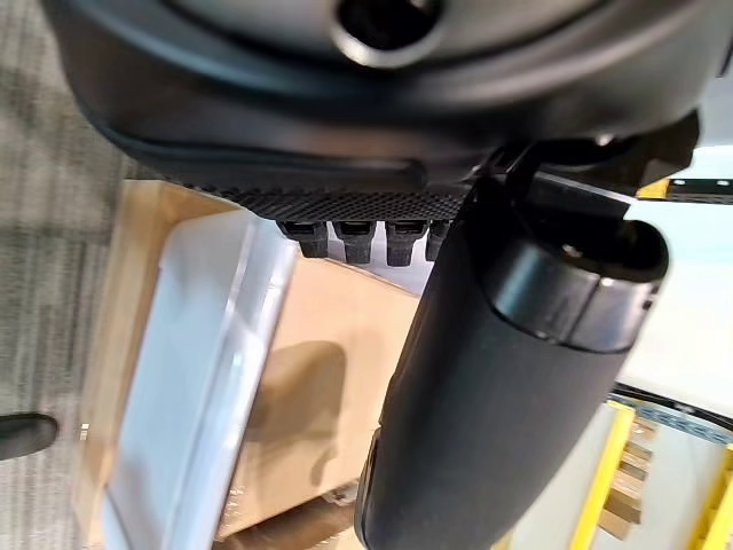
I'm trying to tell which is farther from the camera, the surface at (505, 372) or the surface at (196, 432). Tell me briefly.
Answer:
The surface at (196, 432), by depth.
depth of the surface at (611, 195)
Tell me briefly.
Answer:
About 5 cm from the camera.
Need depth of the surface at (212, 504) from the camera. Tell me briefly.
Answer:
Approximately 23 cm.
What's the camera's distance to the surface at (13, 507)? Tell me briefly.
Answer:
52 cm.
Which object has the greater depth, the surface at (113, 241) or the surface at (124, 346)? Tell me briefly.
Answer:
The surface at (113, 241) is more distant.
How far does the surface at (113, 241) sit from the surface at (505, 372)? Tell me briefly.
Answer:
That's roughly 66 cm.
